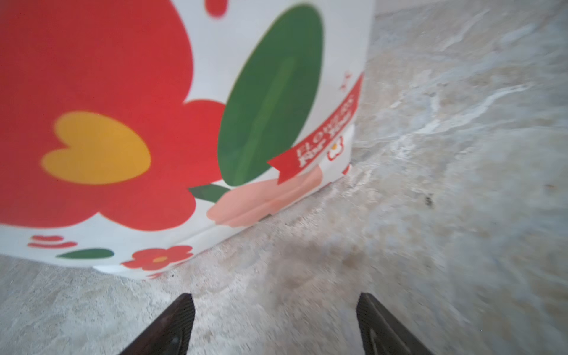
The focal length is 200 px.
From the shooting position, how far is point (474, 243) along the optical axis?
125 mm

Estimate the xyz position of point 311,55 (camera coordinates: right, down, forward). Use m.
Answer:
(0.014, -0.045, 0.071)

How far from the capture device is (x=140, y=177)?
0.082m

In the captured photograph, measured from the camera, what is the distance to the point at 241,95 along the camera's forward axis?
2.75 inches

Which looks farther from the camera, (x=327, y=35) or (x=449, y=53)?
(x=449, y=53)

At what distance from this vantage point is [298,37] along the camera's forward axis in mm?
64

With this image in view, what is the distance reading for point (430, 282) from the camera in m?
0.122

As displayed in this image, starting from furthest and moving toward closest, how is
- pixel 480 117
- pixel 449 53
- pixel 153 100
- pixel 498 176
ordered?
pixel 449 53 → pixel 480 117 → pixel 498 176 → pixel 153 100

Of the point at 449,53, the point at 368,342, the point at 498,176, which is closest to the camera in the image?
the point at 368,342

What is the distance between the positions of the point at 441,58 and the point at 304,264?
0.241m

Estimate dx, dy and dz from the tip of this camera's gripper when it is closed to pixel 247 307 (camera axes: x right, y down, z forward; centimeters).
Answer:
(-1.9, 3.0, 5.4)

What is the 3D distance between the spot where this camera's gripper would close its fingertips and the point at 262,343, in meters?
0.061

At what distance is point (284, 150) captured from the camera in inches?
4.15

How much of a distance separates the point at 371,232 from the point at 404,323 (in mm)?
54

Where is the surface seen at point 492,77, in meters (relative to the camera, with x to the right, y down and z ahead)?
(0.194, -0.095, 0.177)

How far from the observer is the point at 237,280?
161 millimetres

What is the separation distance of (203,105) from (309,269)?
0.125 metres

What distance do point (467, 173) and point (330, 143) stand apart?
0.110 metres

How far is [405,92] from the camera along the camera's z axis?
7.84 inches

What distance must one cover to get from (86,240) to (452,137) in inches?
10.23

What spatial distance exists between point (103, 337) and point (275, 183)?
19.9 cm

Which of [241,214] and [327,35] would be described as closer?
[327,35]

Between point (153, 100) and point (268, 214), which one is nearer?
point (153, 100)

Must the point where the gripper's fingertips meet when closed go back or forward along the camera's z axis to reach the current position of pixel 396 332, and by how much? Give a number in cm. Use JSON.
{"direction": "back", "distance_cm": 2.9}

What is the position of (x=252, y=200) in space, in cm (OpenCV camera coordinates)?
(-1.4, 0.6, 13.4)

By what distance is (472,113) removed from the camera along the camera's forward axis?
16.7 cm

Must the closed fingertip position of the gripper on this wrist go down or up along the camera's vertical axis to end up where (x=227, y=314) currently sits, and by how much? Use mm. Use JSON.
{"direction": "down", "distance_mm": 37}
